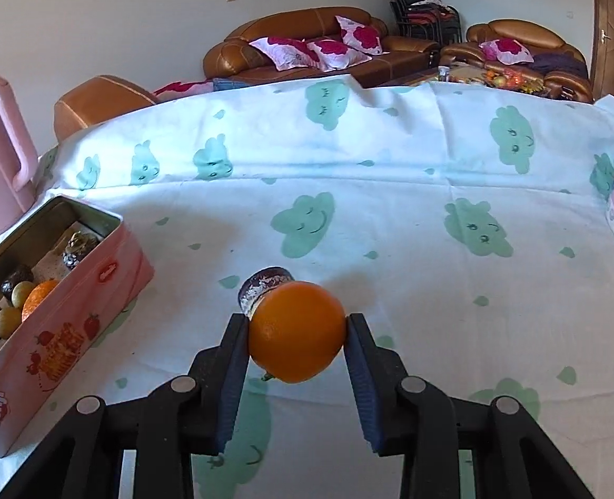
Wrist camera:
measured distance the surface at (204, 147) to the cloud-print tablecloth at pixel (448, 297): 0.260 m
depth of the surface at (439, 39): 2.734 m
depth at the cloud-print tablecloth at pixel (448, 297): 0.168 m
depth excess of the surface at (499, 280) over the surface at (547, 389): 0.053 m
